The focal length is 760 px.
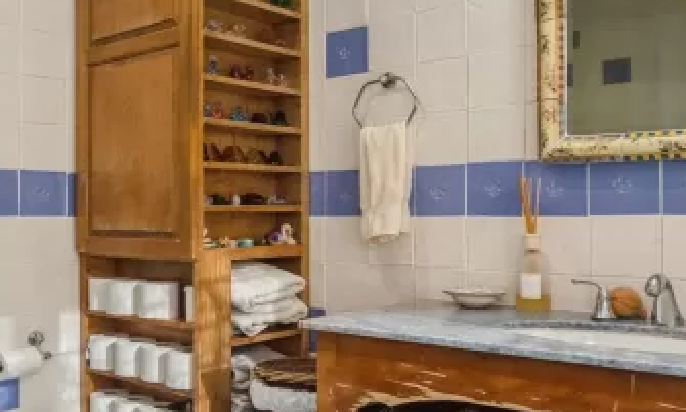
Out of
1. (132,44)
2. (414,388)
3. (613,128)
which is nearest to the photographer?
(414,388)

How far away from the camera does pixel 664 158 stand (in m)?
1.77

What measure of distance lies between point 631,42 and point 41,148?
5.54 ft

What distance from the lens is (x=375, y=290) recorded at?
7.43ft

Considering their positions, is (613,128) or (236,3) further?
(236,3)

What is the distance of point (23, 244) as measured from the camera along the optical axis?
2.26 meters

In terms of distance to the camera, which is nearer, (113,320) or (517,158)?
(517,158)

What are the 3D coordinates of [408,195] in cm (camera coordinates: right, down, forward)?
(18, -3, 217)

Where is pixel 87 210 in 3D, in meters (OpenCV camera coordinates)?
(-0.82, 0.01, 2.38)

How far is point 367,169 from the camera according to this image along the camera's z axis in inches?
86.8

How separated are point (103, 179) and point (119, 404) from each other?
0.70 m

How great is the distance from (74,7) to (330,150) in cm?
95

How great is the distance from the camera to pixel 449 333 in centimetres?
150

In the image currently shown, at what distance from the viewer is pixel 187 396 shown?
221 centimetres

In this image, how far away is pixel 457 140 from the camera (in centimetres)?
210

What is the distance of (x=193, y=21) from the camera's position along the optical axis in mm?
2114

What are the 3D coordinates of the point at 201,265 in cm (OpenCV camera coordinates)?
(-40, 17, 209)

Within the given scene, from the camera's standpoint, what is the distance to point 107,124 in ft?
7.69

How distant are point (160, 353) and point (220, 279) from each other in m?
0.28

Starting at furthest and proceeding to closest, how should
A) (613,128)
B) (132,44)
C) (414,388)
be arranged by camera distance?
(132,44) > (613,128) > (414,388)

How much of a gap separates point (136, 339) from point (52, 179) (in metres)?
0.57

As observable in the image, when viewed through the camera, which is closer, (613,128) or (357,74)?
(613,128)

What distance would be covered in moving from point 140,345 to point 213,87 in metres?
0.81
